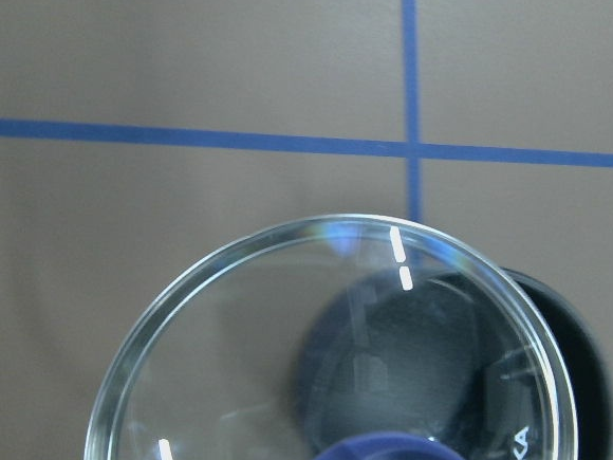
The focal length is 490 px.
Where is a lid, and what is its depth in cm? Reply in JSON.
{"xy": [428, 366], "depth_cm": 25.2}
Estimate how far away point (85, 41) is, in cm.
27.7
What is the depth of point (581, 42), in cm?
35.2
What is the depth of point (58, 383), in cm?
28.0
